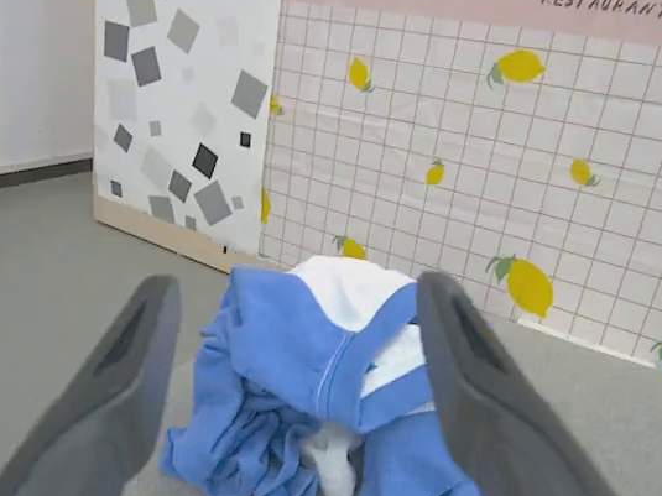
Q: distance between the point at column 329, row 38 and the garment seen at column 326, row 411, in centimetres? 93.3
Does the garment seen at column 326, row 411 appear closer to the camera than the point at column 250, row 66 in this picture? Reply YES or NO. YES
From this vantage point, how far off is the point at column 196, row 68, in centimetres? 127.2
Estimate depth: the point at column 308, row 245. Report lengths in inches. 49.6
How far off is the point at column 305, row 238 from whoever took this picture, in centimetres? 126.3
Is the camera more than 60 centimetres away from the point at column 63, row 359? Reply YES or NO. YES
